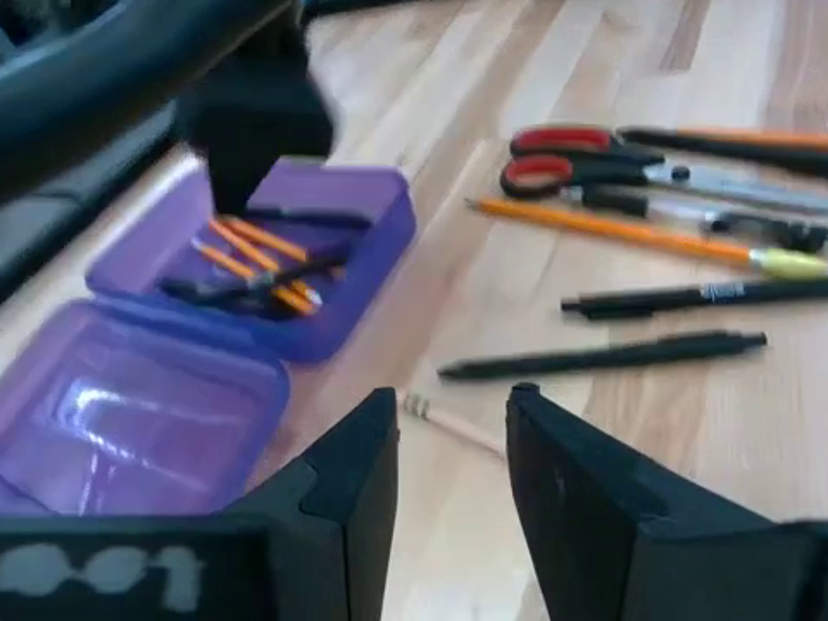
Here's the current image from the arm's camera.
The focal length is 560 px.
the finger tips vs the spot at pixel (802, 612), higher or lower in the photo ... higher
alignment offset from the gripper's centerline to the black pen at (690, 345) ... 0.116 metres to the right, 0.041 metres down
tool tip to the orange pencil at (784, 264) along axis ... 0.155 metres
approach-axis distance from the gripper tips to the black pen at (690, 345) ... 0.132 metres
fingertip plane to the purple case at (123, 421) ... 0.190 metres
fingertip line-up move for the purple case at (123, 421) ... 0.178 metres to the left, 0.116 metres down
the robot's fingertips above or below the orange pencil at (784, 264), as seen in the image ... below
